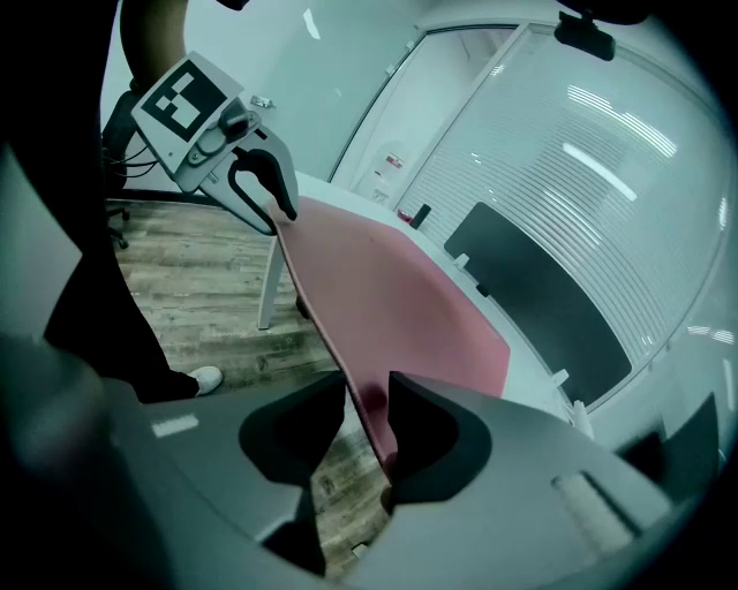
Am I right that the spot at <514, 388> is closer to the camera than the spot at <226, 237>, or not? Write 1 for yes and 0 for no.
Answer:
1
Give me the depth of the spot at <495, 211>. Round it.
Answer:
20 in
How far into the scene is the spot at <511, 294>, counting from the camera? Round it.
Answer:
19 in
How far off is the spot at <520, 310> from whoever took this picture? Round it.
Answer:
18 in
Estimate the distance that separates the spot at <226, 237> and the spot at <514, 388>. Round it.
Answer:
68 in
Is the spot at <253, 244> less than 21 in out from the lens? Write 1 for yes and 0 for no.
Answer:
0
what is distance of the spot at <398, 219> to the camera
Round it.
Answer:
28 in
